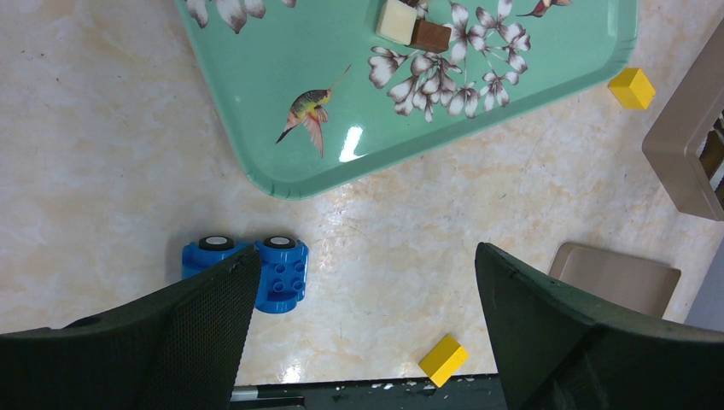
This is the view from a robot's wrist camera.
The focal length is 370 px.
If this photo were rotated 360 degrees, which side would the tray at (541, 55) be on, left or right? -> right
Rotating the picture 90 degrees counterclockwise, which would sit farther left, the brown chocolate cube at (430, 34) or the yellow block at (446, 358)? -> the brown chocolate cube
Scanning the camera image from right to left, does the yellow block at (446, 358) show up earlier than the gripper? -> yes
Which way should the gripper move sideways to bump into the yellow block at (446, 358), right or left, from the camera's view? -> right
If you covered the right half of this photo with your hand, would most of the tray at (541, 55) still be visible? -> no
